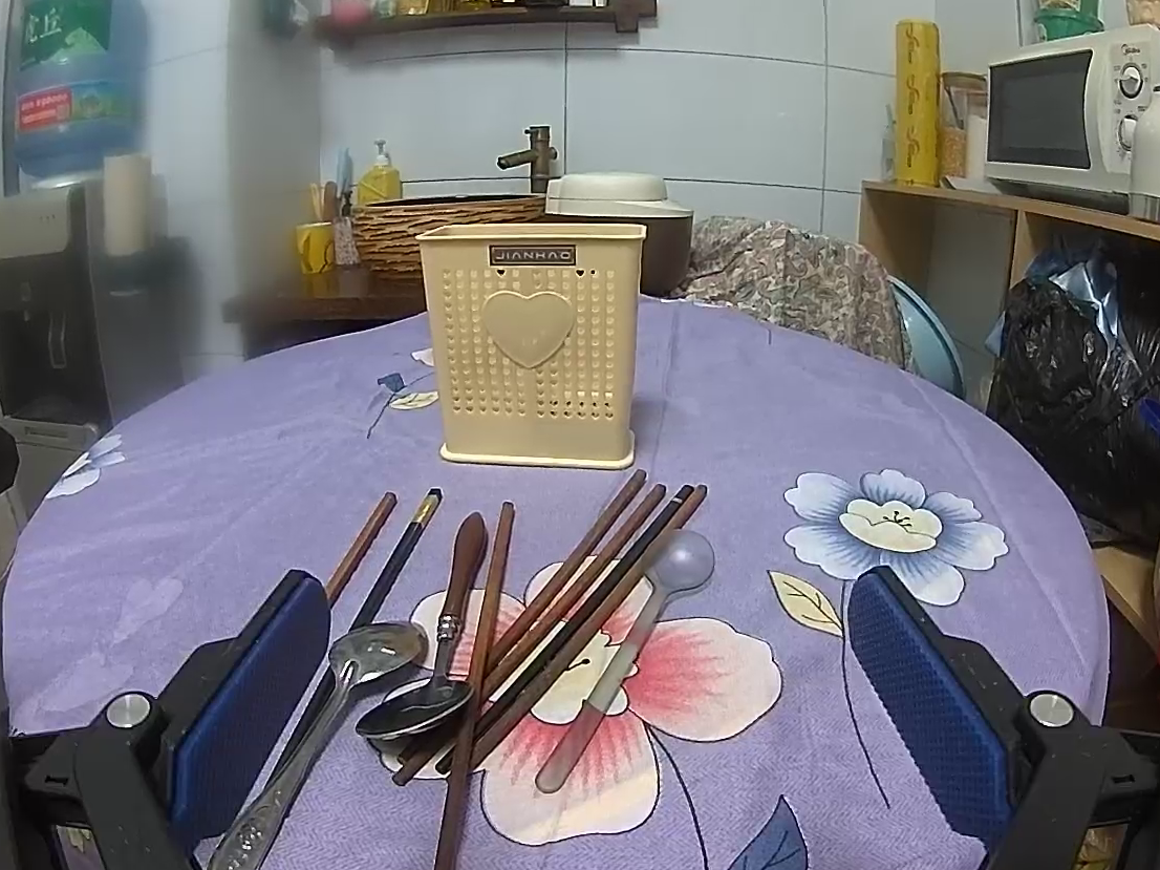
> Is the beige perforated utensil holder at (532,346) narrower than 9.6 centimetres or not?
nope
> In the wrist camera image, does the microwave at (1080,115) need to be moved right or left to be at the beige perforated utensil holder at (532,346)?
left
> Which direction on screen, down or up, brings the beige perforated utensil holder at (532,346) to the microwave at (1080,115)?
up
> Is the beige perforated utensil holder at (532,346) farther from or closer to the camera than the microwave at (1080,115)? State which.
closer
